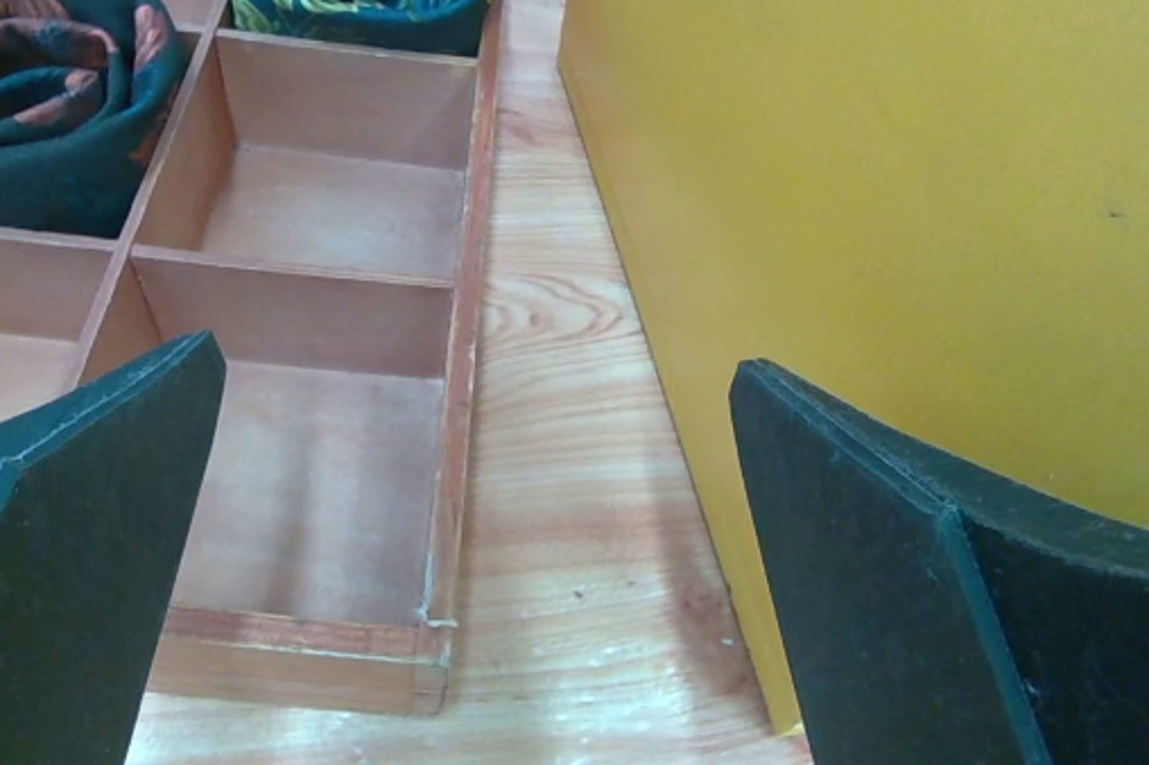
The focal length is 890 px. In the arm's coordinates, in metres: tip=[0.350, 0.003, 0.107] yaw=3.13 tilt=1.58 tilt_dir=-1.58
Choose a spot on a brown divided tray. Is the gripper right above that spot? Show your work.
Brown divided tray: at (308, 225)
Going straight down, the gripper lands at: (461, 495)
Offset right in the image ~ -0.051 m
Offset up in the image ~ 0.107 m
Image right, in the arm's axes = (cos(yaw), sin(yaw)) = (cos(3.13), sin(3.13)) = (-1.000, 0.012)
Image up, in the arm's axes = (-sin(yaw), cos(yaw)) = (-0.012, -1.000)
Move = offset right * image right + offset up * image up = -0.051 * (-1.000, 0.012) + 0.107 * (-0.012, -1.000) = (0.050, -0.108) m
Goal = tip + move = (0.350, 0.003) + (0.050, -0.108) = (0.400, -0.105) m
Distance to move = sqrt(0.050**2 + (-0.108)**2) = 0.119 m
Lined up (within 0.02 m)? 0.119 >= 0.02, so no
